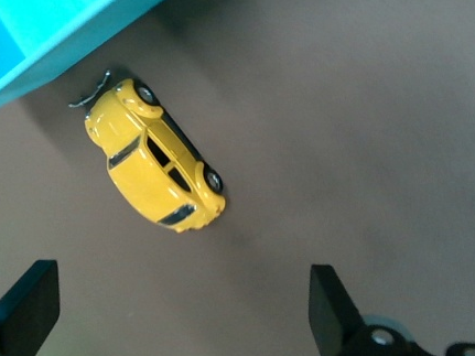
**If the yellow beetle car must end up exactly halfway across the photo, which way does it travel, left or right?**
right

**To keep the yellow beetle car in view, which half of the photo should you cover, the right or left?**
right

